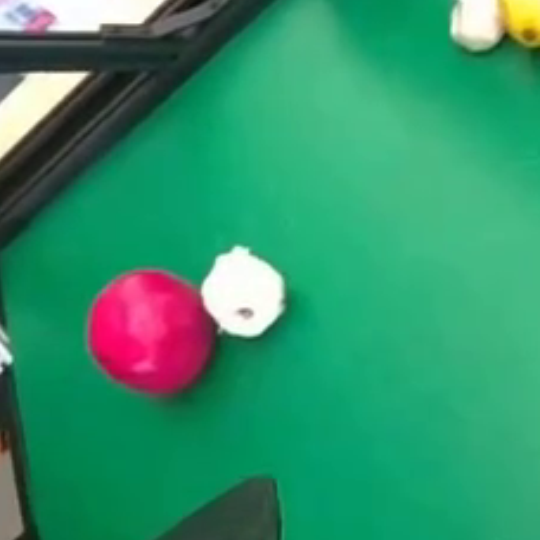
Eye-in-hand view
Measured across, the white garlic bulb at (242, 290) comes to 42 millimeters.
